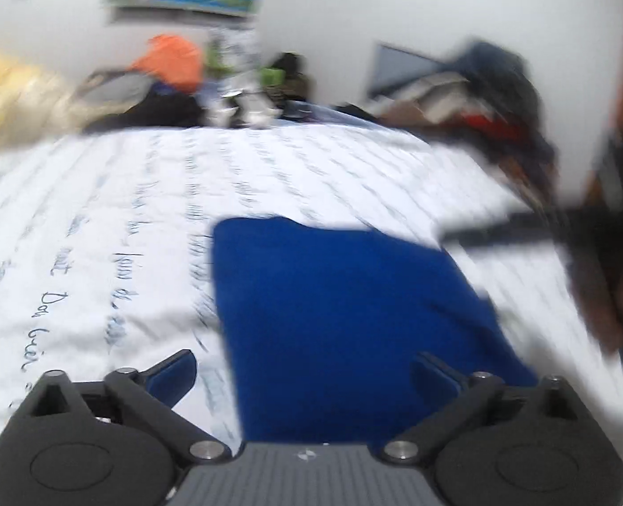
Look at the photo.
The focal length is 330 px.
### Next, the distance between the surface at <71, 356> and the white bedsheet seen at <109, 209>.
The distance is about 205 millimeters.

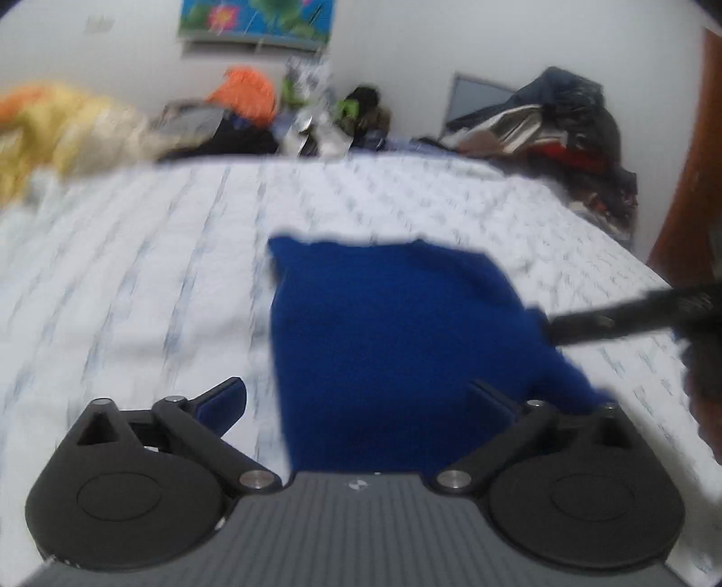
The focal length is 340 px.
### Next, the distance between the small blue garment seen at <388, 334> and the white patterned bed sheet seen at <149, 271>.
The distance is about 241 millimeters.

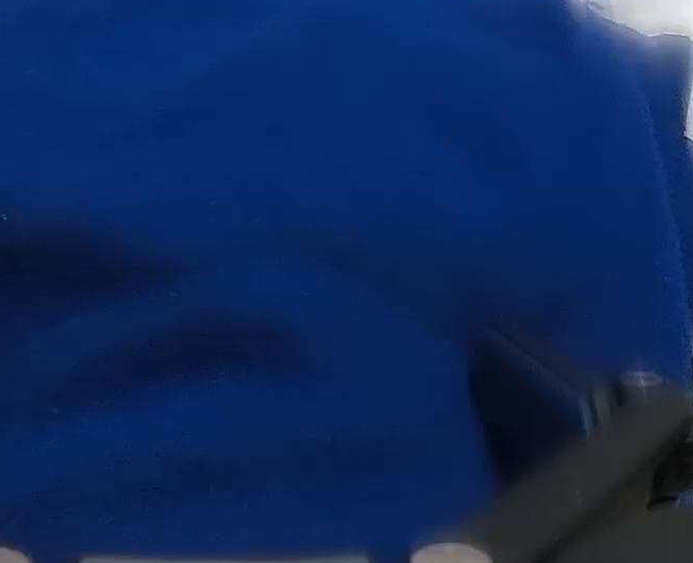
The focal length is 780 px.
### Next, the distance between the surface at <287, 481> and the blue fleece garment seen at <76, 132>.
The distance is about 93 millimeters.

